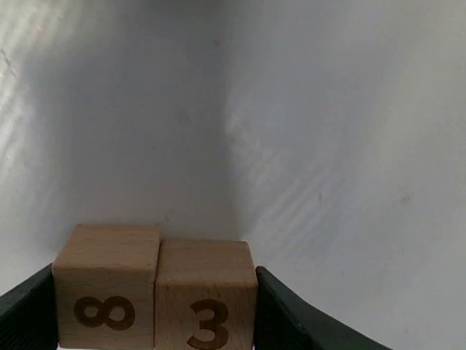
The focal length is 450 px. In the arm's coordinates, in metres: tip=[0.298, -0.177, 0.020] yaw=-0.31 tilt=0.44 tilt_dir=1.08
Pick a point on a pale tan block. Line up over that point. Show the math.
Pale tan block: pixel (205, 278)
Spot straight below the gripper: (156, 271)
Gap right in the picture ≈ 0.014 m
Gap up in the picture ≈ 0.009 m
Picture right, in the arm's axes = (cos(yaw), sin(yaw)) = (cos(-0.31), sin(-0.31)) = (0.952, -0.305)
Picture up, in the arm's axes = (-sin(yaw), cos(yaw)) = (0.305, 0.952)
Move = gap right × picture right + gap up × picture up = 0.014 × (0.952, -0.305) + 0.009 × (0.305, 0.952) = (0.016, 0.004) m
New position = tip + move = (0.298, -0.177) + (0.016, 0.004) = (0.314, -0.173) m
Distance to move = √(0.016² + 0.004²) = 0.016 m
Lined up to begin with (within 0.02 m)? 0.016 < 0.02, so yes
